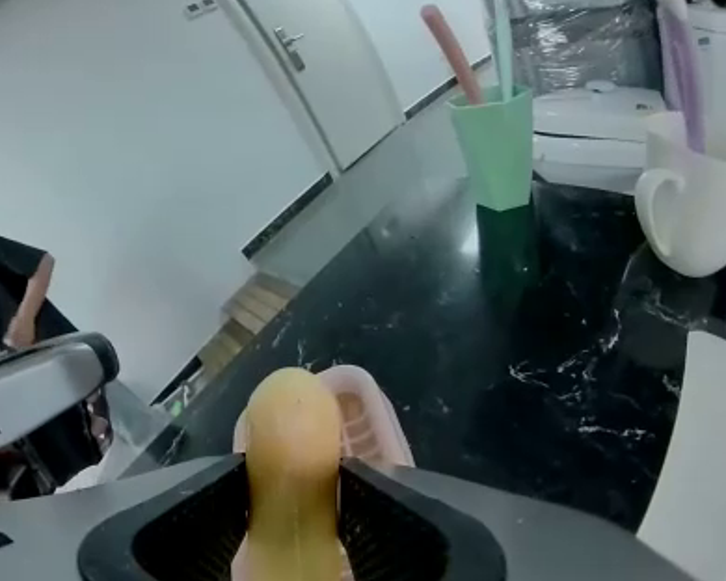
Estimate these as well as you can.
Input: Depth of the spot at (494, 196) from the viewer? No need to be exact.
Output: ~227 mm
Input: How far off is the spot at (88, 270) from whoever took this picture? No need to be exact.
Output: ~1059 mm
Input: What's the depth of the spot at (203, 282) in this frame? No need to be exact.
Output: ~1559 mm
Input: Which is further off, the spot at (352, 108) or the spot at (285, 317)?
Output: the spot at (352, 108)
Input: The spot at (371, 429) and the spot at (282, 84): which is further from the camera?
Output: the spot at (282, 84)
